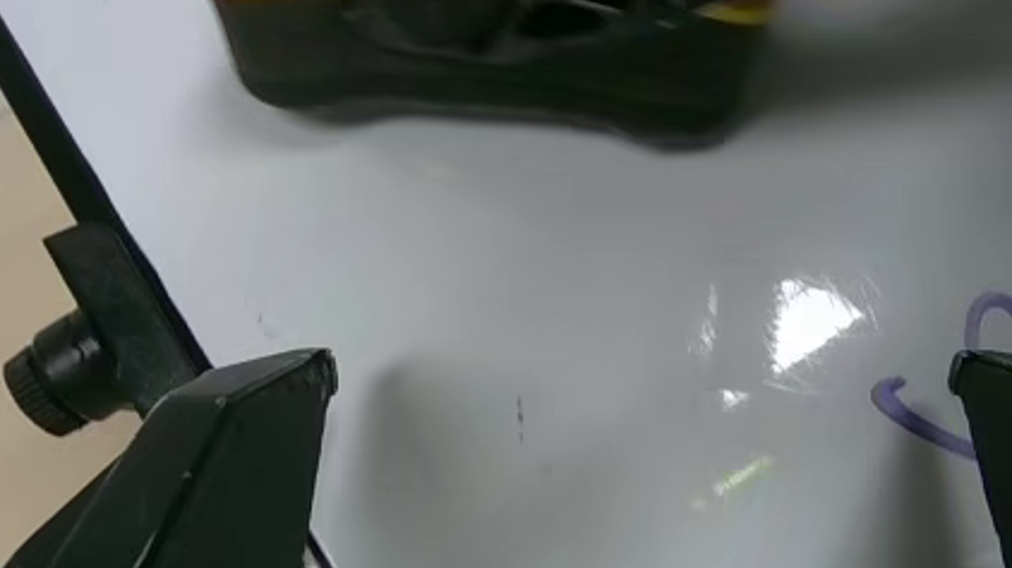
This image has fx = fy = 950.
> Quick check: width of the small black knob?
0.5 inches
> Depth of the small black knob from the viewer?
4.3 inches
